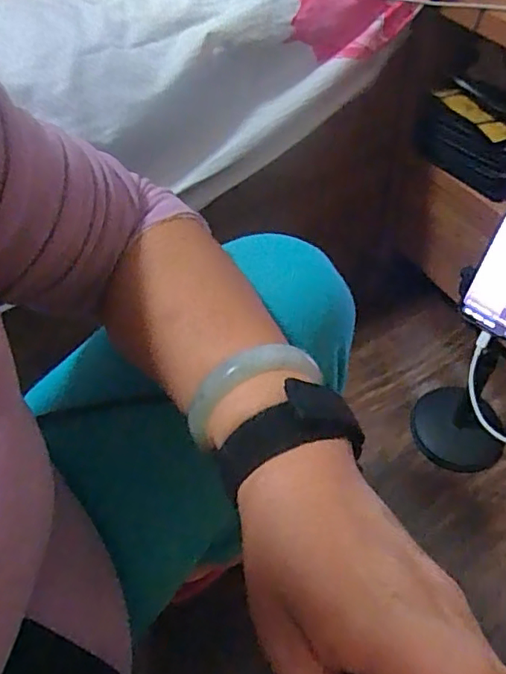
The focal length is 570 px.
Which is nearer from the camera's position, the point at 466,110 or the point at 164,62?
the point at 164,62

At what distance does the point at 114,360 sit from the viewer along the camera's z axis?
1.391 feet

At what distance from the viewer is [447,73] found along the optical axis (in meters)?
0.632

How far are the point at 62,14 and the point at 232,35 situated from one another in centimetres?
16.5

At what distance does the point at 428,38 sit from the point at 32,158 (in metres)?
0.505

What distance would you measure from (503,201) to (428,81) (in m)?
0.168

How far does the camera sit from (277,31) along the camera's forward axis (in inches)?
21.04

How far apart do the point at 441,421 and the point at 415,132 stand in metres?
0.374

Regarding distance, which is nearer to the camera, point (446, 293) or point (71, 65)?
point (71, 65)

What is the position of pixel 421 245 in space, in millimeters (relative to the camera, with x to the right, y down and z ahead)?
(250, -136, 831)

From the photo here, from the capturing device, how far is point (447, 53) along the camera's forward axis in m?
0.609

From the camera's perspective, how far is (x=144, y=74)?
523 mm

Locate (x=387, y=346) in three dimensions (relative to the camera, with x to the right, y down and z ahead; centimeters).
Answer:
(20.0, 1.3, 84.5)

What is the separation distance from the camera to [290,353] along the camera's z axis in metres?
0.275

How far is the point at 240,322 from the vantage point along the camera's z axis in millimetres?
297

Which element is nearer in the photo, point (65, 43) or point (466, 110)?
point (65, 43)

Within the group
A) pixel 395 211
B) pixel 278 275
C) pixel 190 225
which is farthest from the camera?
pixel 395 211

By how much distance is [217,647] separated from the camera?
637 millimetres

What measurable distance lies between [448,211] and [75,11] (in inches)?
19.92

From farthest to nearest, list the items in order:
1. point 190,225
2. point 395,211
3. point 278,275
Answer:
1. point 395,211
2. point 278,275
3. point 190,225

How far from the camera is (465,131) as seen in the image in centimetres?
63.0

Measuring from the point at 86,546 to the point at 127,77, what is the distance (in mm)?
402

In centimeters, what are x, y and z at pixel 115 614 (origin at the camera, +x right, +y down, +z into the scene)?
(-8.2, 16.5, 36.4)
